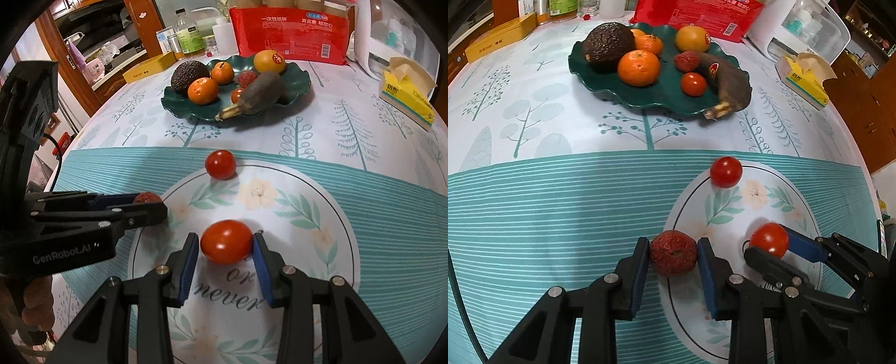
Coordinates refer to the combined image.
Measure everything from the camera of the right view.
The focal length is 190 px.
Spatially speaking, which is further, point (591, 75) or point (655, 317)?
point (591, 75)

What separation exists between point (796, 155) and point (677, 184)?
0.189m

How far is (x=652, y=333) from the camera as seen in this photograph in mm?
100

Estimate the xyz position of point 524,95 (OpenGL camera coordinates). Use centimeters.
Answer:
(-17.5, 11.0, -15.6)

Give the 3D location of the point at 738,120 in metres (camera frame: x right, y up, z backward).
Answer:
(0.082, 0.077, -0.214)

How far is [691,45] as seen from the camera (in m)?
0.230

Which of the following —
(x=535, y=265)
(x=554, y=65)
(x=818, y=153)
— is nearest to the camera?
(x=535, y=265)

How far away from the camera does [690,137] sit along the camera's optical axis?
0.180 metres

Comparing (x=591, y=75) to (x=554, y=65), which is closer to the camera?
(x=591, y=75)

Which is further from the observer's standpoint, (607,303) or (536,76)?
(536,76)

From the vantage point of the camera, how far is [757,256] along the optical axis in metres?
0.121

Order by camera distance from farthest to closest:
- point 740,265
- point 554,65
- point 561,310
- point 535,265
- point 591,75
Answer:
point 554,65 → point 591,75 → point 740,265 → point 535,265 → point 561,310

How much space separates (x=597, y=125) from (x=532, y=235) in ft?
0.365

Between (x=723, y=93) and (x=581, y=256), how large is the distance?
0.592 feet

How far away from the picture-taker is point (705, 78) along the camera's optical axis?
0.725 ft

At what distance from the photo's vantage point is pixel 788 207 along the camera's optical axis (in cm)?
17.9

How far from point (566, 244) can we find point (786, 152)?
0.873ft

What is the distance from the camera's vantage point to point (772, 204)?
6.85 inches

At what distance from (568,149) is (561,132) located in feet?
0.073

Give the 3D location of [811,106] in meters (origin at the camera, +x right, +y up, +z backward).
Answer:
(0.341, 0.194, -0.341)

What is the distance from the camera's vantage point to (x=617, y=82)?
0.586ft

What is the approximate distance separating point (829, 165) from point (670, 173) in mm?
305

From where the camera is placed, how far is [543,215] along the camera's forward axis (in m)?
0.116
